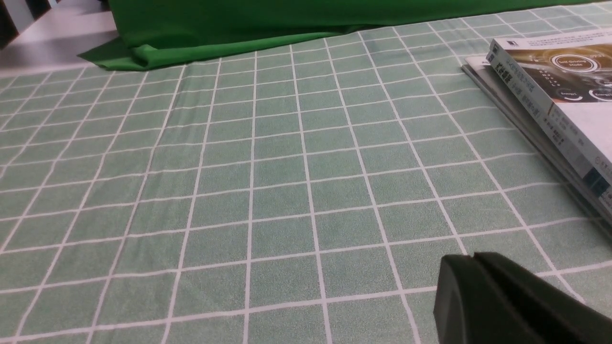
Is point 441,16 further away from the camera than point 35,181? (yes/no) yes
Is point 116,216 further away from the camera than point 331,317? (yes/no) yes
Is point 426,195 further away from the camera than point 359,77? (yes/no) no
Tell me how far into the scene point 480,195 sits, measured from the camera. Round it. 0.35 metres
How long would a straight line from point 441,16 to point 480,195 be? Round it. 0.40 metres
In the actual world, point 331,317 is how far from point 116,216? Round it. 0.21 metres
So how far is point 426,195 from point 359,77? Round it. 0.23 metres
